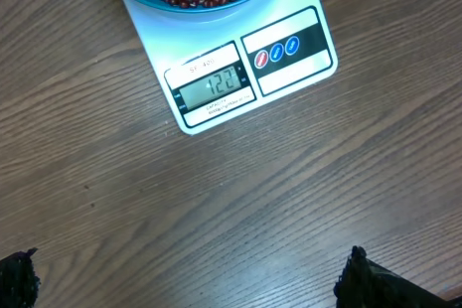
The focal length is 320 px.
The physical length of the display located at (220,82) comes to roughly 5.1 cm.
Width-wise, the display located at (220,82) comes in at 2.1 cm.
